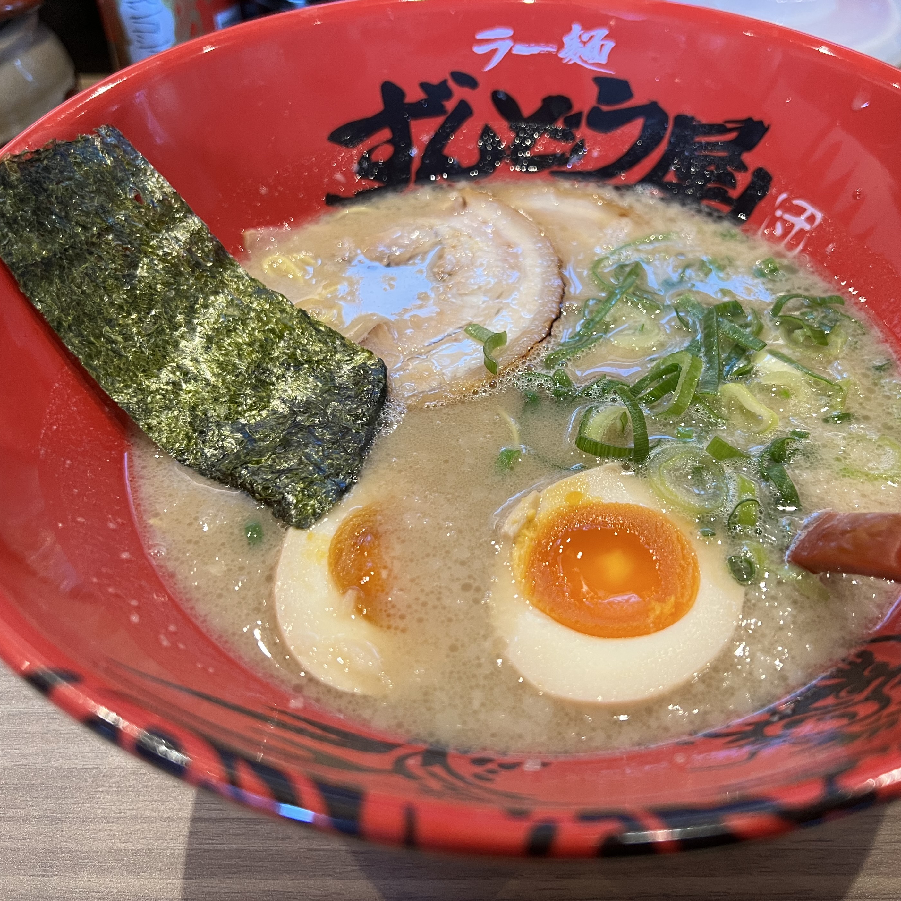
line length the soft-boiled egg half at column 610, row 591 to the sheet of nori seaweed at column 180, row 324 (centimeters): 10.1
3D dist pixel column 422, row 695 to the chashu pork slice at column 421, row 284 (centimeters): 11.0
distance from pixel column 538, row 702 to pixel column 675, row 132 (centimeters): 15.4
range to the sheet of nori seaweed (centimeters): 19.6
